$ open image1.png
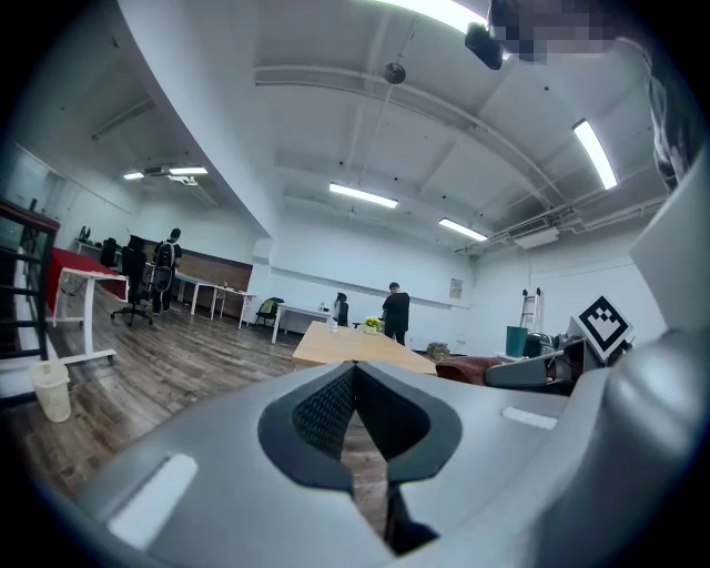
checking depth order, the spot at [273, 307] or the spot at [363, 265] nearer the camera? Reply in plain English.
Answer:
Between the spot at [273, 307] and the spot at [363, 265], the one closer to the camera is the spot at [273, 307].
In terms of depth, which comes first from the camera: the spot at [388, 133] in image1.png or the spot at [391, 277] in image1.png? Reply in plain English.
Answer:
Comparing how far the spot at [388, 133] in image1.png and the spot at [391, 277] in image1.png are from the camera, the nearer is the spot at [388, 133] in image1.png.
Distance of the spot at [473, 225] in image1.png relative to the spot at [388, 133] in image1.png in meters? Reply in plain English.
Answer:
distance from the spot at [388, 133] in image1.png to the spot at [473, 225] in image1.png is roughly 2.66 m
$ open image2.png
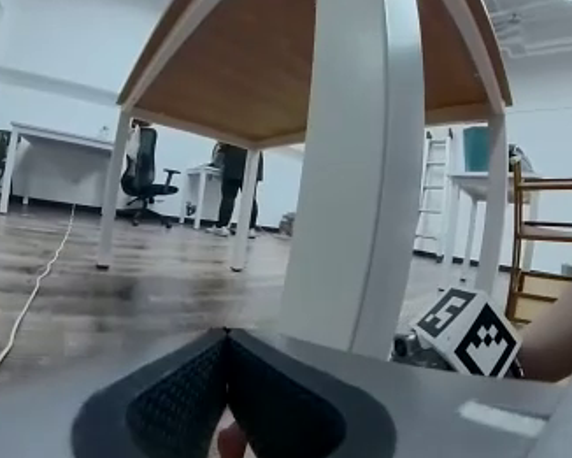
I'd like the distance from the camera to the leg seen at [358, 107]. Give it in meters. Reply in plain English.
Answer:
The leg seen at [358, 107] appears at a camera distance of 0.12 m.
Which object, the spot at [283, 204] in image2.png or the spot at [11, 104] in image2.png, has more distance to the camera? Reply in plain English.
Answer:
Out of the spot at [283, 204] in image2.png and the spot at [11, 104] in image2.png, the one further from the camera is the spot at [283, 204] in image2.png.
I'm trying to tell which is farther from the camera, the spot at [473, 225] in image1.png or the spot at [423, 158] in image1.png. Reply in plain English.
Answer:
Of the spot at [473, 225] in image1.png and the spot at [423, 158] in image1.png, the one farther from the camera is the spot at [473, 225] in image1.png.
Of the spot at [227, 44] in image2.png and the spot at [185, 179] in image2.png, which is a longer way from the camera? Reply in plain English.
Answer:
Of the spot at [227, 44] in image2.png and the spot at [185, 179] in image2.png, the one sitting further away is the spot at [185, 179] in image2.png.
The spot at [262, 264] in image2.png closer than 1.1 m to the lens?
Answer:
no
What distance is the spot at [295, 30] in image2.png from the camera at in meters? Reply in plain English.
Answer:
The spot at [295, 30] in image2.png has a depth from the camera of 0.46 m.
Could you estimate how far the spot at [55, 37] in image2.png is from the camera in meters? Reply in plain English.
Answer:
The distance between the lens and the spot at [55, 37] in image2.png is 1.70 m.
